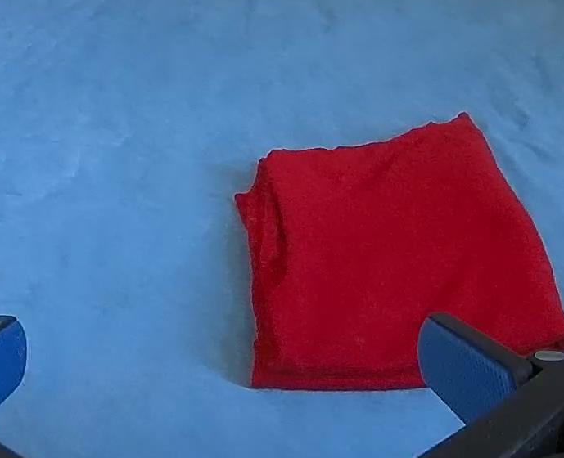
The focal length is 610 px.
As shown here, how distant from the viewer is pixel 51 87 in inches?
27.03

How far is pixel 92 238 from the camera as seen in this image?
48.8 cm

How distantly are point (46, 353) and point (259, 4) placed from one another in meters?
0.640

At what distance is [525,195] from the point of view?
49.6 centimetres

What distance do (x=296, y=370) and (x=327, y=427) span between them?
0.139 ft

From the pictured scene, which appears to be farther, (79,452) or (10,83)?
(10,83)

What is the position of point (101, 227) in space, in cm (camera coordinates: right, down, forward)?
(-15.3, 0.0, 50.0)

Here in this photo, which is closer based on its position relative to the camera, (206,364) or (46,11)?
(206,364)

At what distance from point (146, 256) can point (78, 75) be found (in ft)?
1.155

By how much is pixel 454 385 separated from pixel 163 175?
0.463 metres

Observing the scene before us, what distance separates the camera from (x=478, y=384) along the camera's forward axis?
11.3cm

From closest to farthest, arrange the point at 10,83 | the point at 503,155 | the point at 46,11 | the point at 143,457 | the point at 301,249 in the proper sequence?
the point at 143,457 → the point at 301,249 → the point at 503,155 → the point at 10,83 → the point at 46,11

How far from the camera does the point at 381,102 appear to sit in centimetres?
63.4

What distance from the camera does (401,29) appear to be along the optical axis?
2.548 feet

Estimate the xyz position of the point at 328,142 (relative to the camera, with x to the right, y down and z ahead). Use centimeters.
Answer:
(4.5, -8.2, 58.1)

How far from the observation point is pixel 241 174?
0.549 m

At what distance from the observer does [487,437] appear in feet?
0.247
